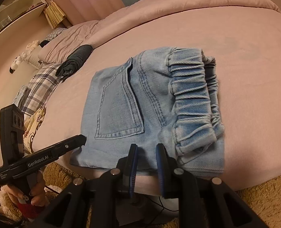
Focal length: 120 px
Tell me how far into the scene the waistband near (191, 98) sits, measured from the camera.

9.8 cm.

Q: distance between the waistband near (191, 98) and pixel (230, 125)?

Close to 6.0 cm.

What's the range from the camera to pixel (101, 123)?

Around 18.8 cm.

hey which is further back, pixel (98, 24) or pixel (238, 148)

Farther: pixel (98, 24)

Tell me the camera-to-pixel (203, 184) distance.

The camera is 6.3 cm from pixel (203, 184).

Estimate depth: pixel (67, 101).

That's 39.5 cm.

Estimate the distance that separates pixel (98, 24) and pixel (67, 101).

Close to 104.3 cm.

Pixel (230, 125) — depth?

Its depth is about 10.7 cm.

